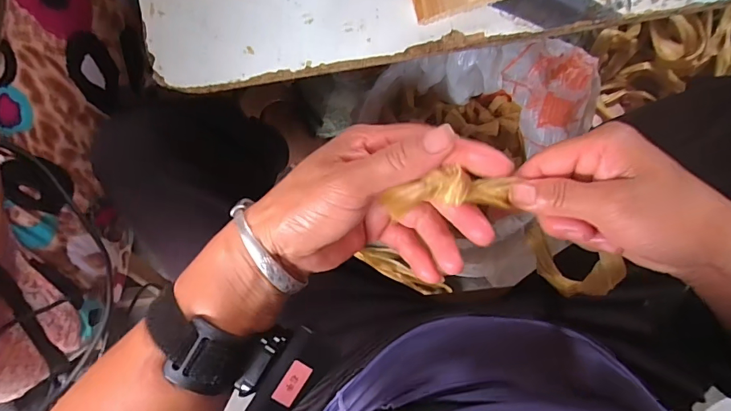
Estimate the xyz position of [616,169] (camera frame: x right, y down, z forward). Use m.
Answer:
(0.136, -0.019, 0.234)

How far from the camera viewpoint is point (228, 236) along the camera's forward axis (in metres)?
0.23

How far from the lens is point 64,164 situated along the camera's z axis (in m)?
0.44

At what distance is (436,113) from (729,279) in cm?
43.7

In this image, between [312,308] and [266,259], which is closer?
[266,259]

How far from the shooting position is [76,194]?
0.45m

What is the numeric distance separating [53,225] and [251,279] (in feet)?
1.13

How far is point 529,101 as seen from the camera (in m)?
0.53

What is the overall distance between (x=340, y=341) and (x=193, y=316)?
0.709ft

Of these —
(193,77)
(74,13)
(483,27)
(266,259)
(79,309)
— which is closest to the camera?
(266,259)

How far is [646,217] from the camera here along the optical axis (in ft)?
0.72

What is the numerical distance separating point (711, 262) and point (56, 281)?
1.850 ft

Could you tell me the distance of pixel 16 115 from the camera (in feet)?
1.38

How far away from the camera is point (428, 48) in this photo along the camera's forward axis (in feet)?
1.01

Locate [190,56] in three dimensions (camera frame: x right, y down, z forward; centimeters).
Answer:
(-13.5, -11.5, 33.2)

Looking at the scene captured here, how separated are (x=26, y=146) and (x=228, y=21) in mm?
261

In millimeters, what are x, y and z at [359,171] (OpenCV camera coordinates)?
(-3, -17, 207)

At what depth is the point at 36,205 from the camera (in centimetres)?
44.4

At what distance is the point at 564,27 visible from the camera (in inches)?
11.55

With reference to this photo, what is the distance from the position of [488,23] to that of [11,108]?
1.473ft

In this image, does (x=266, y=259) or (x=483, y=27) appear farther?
(x=483, y=27)

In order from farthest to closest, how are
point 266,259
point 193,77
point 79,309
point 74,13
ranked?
point 79,309, point 74,13, point 193,77, point 266,259

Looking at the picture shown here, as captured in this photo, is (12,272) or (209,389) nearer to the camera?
(209,389)
